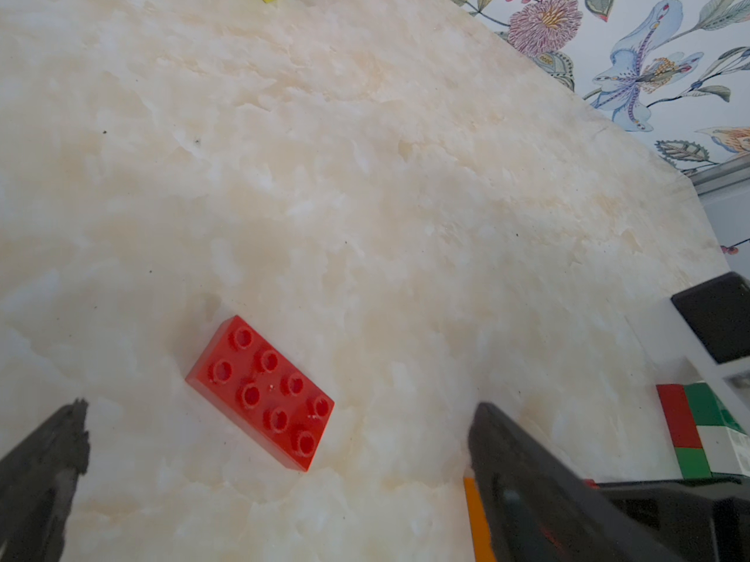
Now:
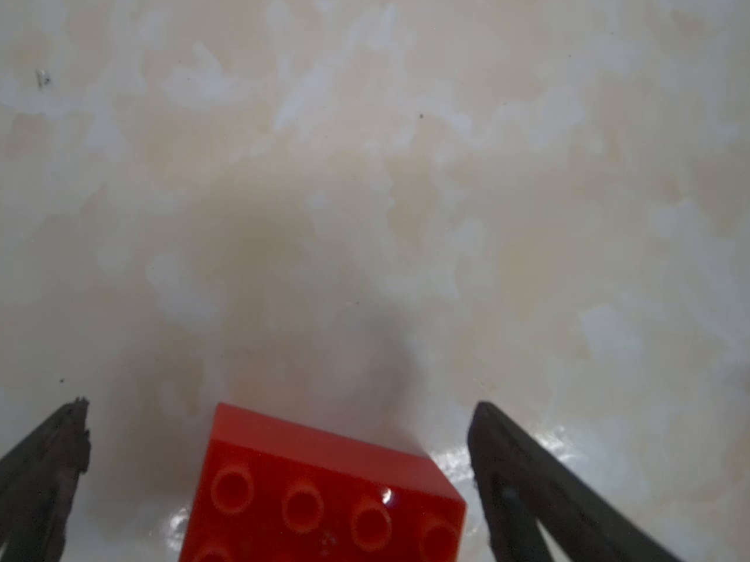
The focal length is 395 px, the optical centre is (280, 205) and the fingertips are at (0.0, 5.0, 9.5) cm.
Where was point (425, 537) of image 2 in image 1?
[316, 403]
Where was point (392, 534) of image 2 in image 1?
[302, 397]
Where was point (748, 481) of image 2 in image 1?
[450, 485]
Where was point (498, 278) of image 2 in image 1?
[362, 327]
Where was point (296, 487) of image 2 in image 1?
[270, 351]
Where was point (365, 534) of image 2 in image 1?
[292, 386]
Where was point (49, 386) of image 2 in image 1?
[142, 271]
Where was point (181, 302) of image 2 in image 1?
[222, 266]
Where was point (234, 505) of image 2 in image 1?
[242, 345]
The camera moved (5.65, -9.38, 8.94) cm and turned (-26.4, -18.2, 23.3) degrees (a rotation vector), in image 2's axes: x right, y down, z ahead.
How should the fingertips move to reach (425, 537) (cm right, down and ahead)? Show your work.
Same point in image 1: (316, 403)
Lens distortion: small
With the camera's turn undone = (316, 403) rotated by (26.4, 18.2, -23.3) degrees = (480, 164)
Disparity in y = 164 - 537 = -373 px
Pixels from centre = 164 - 205 = -41 px
Depth = (focal length · move down - pixels from centre · move ahead) / disparity = (395 · (-9.38) - (-41) · 8.94) / (-373) = (-3705.1 - (-366.54)) / (-373) = -3338.56 / (-373) = 9.0 cm
Right of the camera ≈ 3.3 cm
Down from the camera ≈ 7.1 cm
Offset = (right, down, depth) - fingertips = (3.3, 7.1, 9.0) - (0.0, 5.0, 9.5) = (3.3, 2.1, -0.5) cm
Between the fingers? maybe
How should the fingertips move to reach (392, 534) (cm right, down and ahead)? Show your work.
Same point in image 1: (302, 397)
Lens distortion: small
With the camera's turn undone = (302, 397) rotated by (26.4, 18.2, -23.3) degrees = (464, 163)
Disparity in y = 163 - 534 = -371 px
Pixels from centre = 163 - 205 = -42 px
Depth = (focal length · move down - pixels from centre · move ahead) / disparity = (395 · (-9.38) - (-42) · 8.94) / (-371) = (-3705.1 - (-375.48)) / (-371) = -3329.62 / (-371) = 9.0 cm
Right of the camera ≈ 2.6 cm
Down from the camera ≈ 7.0 cm
Offset = (right, down, depth) - fingertips = (2.6, 7.0, 9.0) - (0.0, 5.0, 9.5) = (2.6, 2.0, -0.5) cm
Between the fingers? maybe
